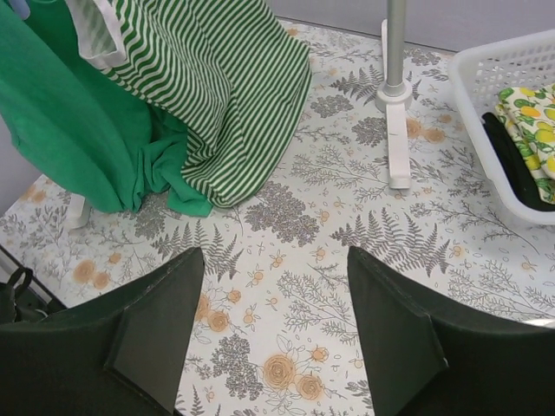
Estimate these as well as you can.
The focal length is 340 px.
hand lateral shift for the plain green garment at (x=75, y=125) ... Left: 10.9 in.
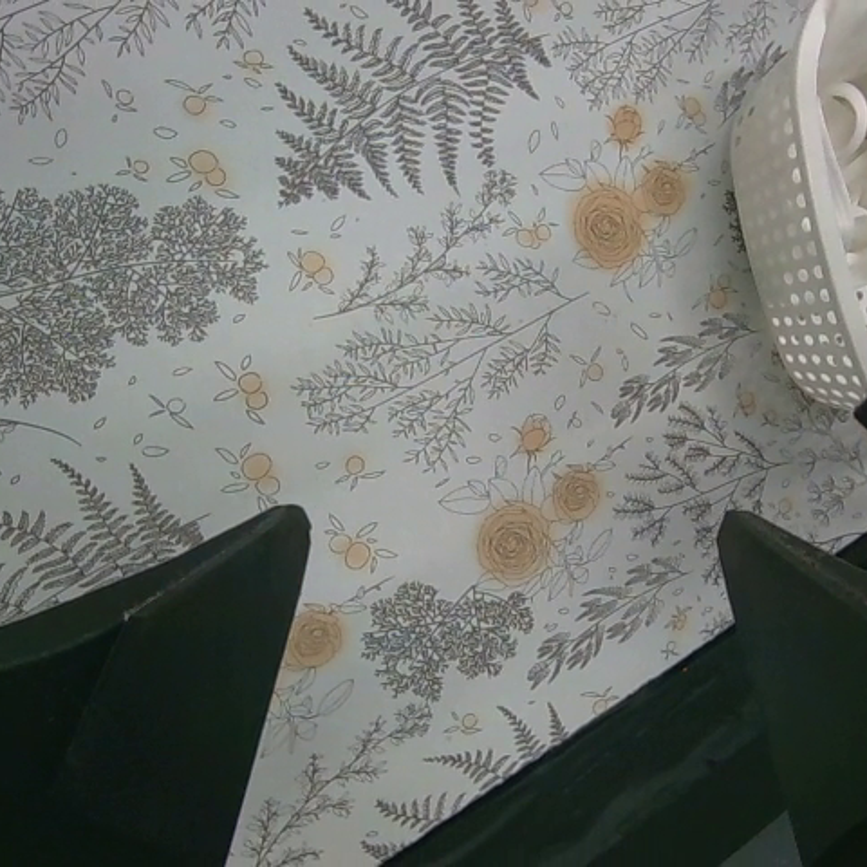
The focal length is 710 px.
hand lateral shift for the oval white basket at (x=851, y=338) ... Right: 6.0 in.
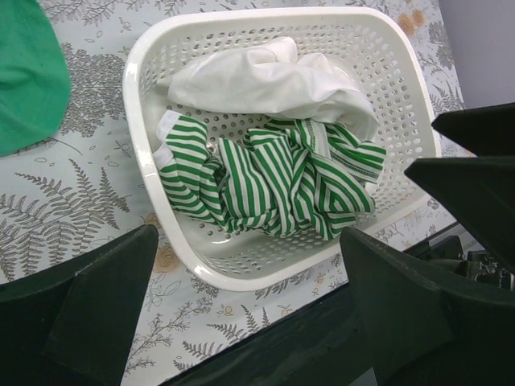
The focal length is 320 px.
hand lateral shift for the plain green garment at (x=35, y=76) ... Left: 7.5 in.
